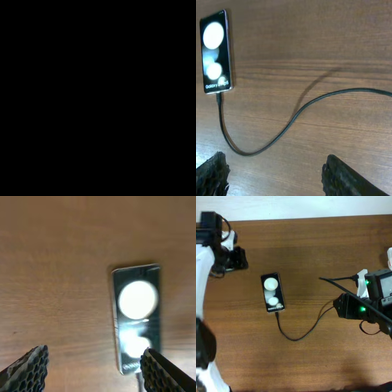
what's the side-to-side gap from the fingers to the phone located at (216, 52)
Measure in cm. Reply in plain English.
Relative to the jaws, the side-to-side position of the phone located at (216, 52) is 12.7 cm to the left.
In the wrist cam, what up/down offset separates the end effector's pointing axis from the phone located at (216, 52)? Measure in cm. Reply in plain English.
In the gripper frame, the vertical correction needed to align with the phone located at (216, 52) is 0.6 cm up.
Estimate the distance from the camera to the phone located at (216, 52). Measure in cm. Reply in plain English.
The photo places the phone located at (216, 52) at a depth of 36.3 cm.
